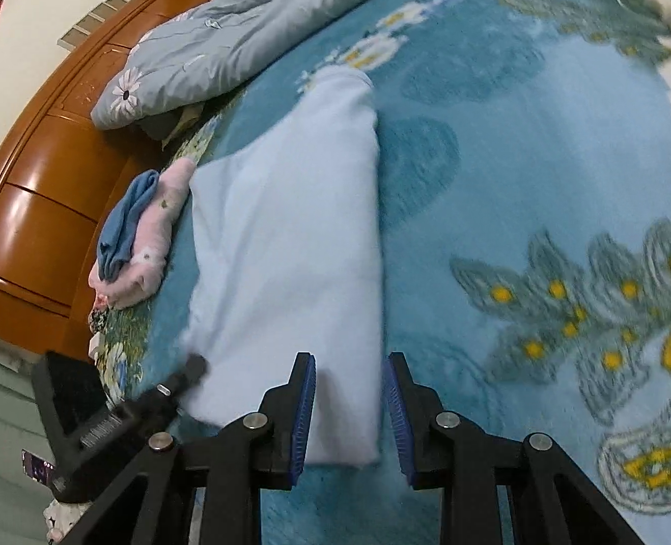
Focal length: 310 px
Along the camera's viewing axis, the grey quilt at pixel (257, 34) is 0.497 m out.
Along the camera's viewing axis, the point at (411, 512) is 0.104 m out.
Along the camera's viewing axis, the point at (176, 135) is 0.798 m out.
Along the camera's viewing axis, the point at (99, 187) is 0.729 m out.
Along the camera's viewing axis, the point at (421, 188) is 0.169 m out.
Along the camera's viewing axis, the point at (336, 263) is 0.156 m out.
